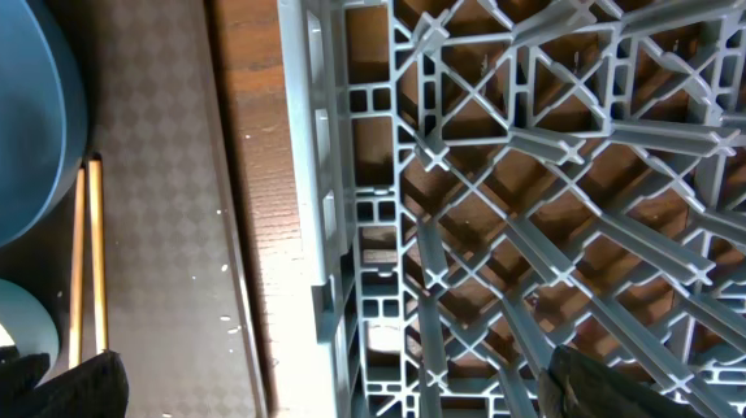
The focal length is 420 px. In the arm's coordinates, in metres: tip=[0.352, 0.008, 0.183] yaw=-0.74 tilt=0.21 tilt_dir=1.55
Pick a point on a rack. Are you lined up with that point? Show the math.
Rack: at (501, 195)
Where the gripper would land: (368, 213)
Gap right in the image ≈ 0.080 m
Gap up in the image ≈ 0.011 m
Image right, in the arm's axes = (cos(yaw), sin(yaw)) = (cos(-0.74), sin(-0.74)) = (0.738, -0.674)
Image up, in the arm's axes = (-sin(yaw), cos(yaw)) = (0.674, 0.738)
Move = gap right · image right + gap up · image up = 0.080 · (0.738, -0.674) + 0.011 · (0.674, 0.738) = (0.066, -0.046) m
Target = tip + move = (0.352, 0.008) + (0.066, -0.046) = (0.418, -0.038) m
Distance to move = √(0.066² + (-0.046)²) = 0.080 m
Lined up (within 0.02 m)? 0.080 ≥ 0.02, so no
